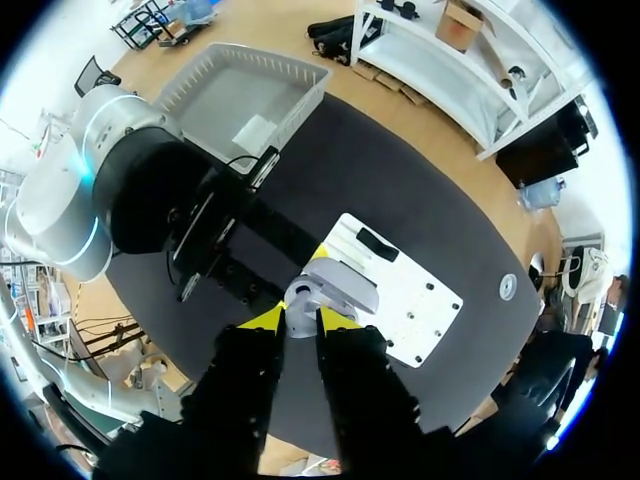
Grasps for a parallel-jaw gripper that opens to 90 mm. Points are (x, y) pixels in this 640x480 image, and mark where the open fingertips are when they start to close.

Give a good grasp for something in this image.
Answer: [[356, 225], [387, 267]]

